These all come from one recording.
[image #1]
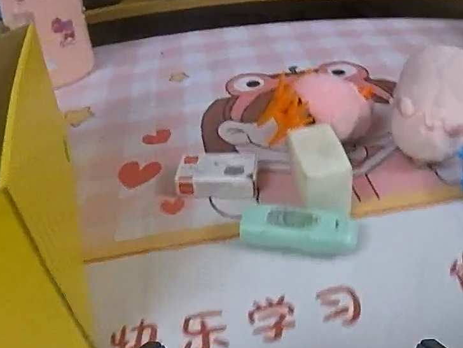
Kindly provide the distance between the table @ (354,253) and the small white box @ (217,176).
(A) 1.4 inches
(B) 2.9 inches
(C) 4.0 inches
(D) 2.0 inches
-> C
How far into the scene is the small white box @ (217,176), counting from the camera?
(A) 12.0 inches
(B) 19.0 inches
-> A
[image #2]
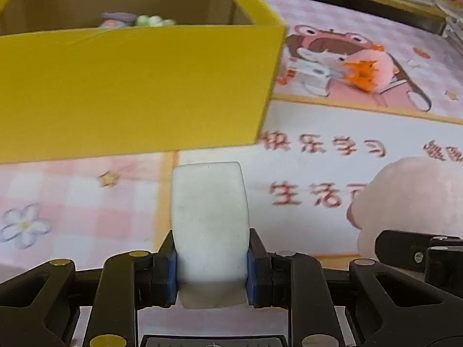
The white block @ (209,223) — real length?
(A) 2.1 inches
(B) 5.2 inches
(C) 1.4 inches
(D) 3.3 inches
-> A
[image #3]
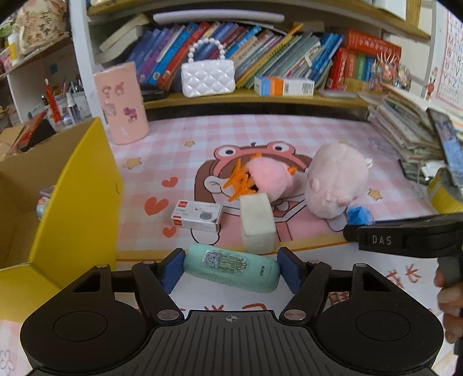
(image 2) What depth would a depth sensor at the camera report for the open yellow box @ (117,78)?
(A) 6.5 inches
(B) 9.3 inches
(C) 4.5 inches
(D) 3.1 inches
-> B
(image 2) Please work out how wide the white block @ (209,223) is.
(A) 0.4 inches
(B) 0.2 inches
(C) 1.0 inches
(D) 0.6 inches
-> C
